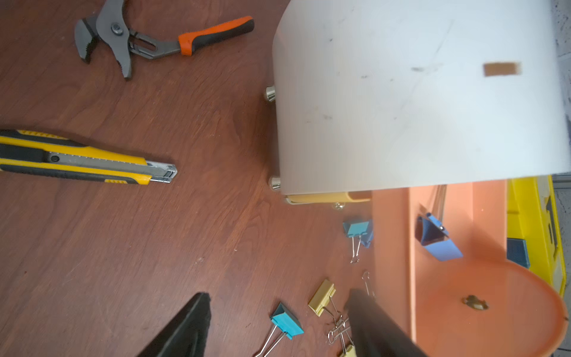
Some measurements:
- Would you say the yellow-and-black utility knife @ x=62, y=160 is less than 12 cm from the gripper's fingertips? (yes/no)
- no
